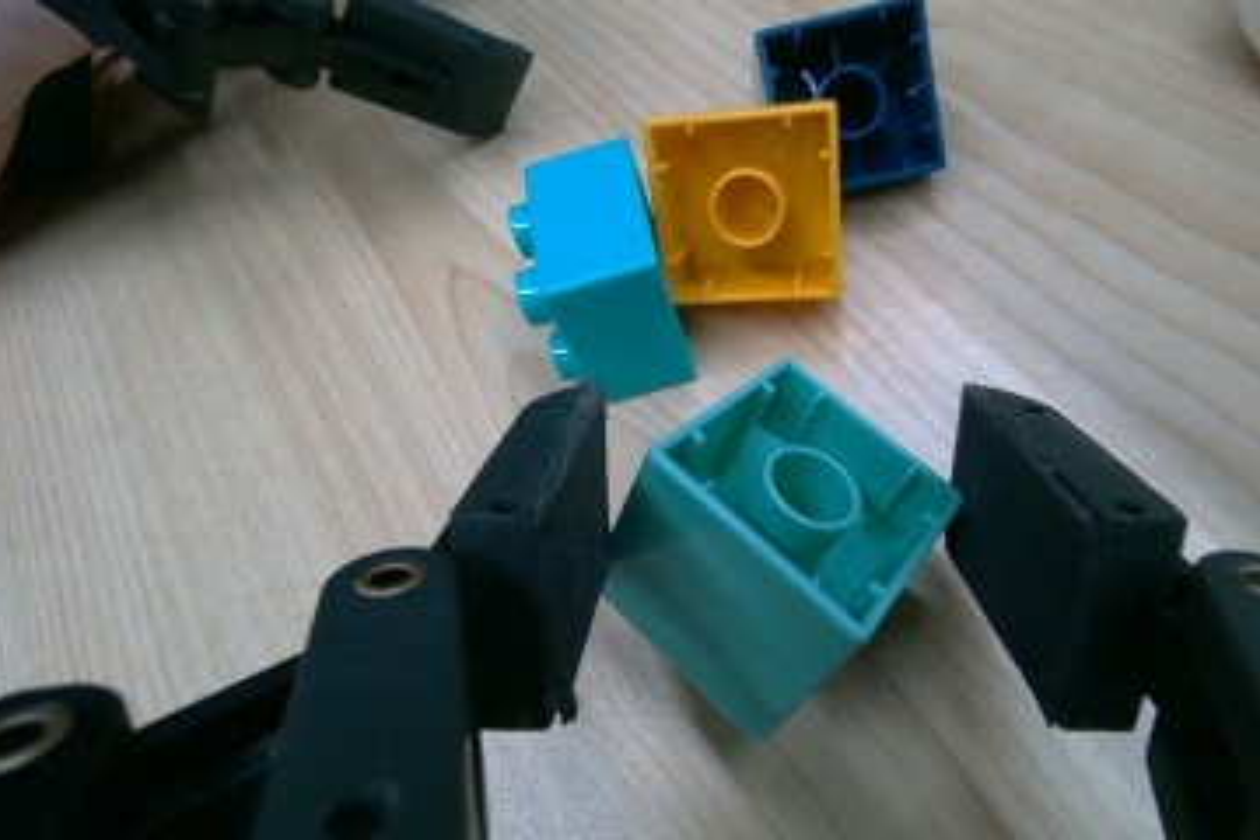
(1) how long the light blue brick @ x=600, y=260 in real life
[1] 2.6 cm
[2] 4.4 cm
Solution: 2
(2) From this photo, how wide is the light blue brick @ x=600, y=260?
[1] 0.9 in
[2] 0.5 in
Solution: 1
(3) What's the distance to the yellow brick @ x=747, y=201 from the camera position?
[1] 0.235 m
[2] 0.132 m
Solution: 2
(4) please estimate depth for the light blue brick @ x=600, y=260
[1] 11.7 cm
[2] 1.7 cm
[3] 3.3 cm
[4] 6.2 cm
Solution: 1
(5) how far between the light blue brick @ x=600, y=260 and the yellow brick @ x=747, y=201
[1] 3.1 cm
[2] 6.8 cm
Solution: 1
